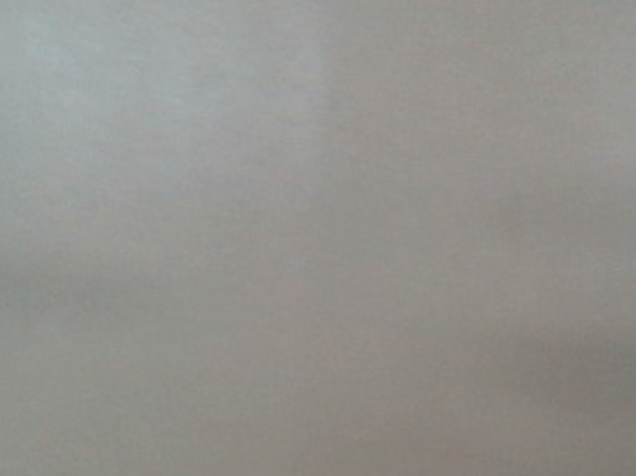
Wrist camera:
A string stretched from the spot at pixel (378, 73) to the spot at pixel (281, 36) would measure five centimetres.
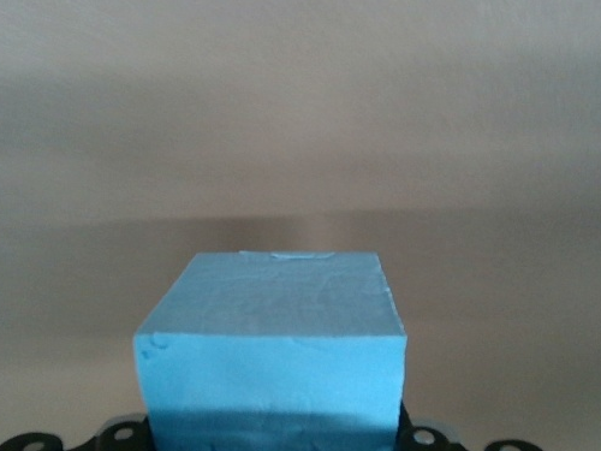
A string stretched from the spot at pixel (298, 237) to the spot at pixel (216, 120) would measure seven centimetres.
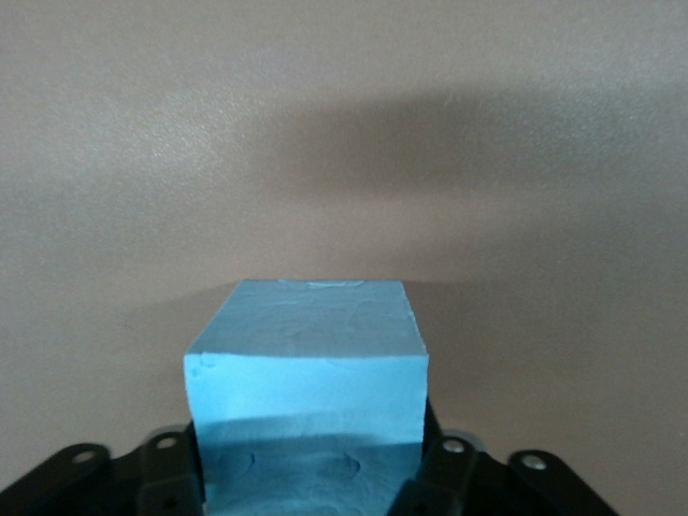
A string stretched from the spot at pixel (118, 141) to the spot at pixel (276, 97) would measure six centimetres.
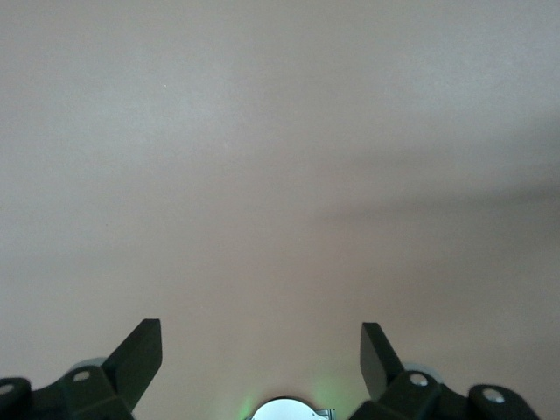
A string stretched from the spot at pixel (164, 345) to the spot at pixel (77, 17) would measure sixty centimetres.
